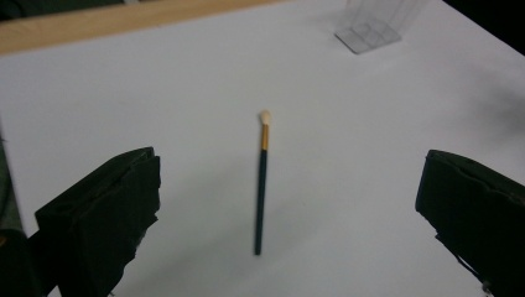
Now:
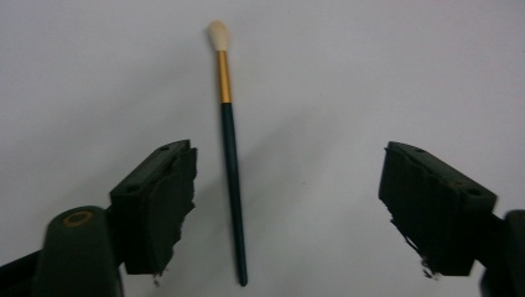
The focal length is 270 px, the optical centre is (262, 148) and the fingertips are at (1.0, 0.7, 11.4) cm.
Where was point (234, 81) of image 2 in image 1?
[270, 141]
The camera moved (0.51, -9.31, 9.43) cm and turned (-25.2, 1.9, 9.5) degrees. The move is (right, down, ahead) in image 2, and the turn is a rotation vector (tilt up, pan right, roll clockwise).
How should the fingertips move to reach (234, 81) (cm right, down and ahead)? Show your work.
Same point in image 1: (270, 141)
Lens distortion: small
Without the rotation = (270, 141) rotated by (25.2, -1.9, -9.5) degrees = (249, 12)
Disparity in y = 12 - 81 = -69 px
Pixels from centre = 12 - 148 = -136 px
Depth = (focal length × move down - pixels from centre × move ahead) / disparity = (270 × (-9.31) - (-136) × 9.43) / (-69) = (-2513.7 - (-1282.48)) / (-69) = -1231.22 / (-69) = 17.8 cm
Right of the camera = (x - centre x) × depth / focal length = (234 - 262) × 17.8 / 270 = -1.8 cm
Down from the camera = (y - centre y) × depth / focal length = (81 - 148) × 17.8 / 270 = -4.4 cm
Offset = (right, down, depth) - fingertips = (-1.8, -4.4, 17.8) - (1.0, 0.7, 11.4) = (-2.8, -5.1, 6.4) cm
If I closed now, would that point be between the fingertips? no
